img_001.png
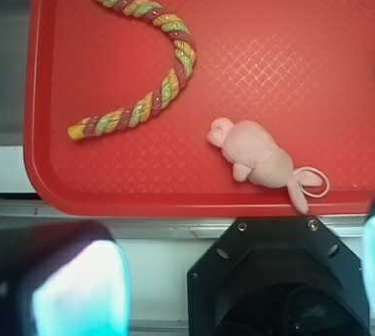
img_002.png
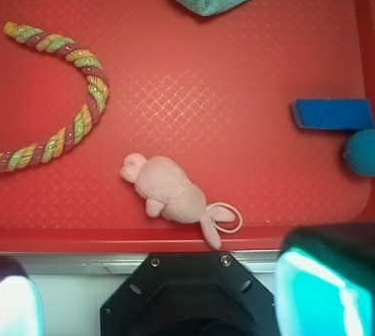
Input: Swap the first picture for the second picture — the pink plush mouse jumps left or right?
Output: Left
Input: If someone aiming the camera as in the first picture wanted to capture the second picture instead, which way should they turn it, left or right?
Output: Right
